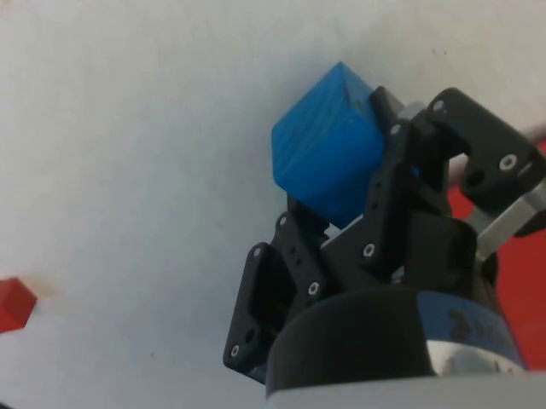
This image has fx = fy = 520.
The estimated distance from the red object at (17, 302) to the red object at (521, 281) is 38.6 cm.
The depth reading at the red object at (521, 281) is 40.4 cm.
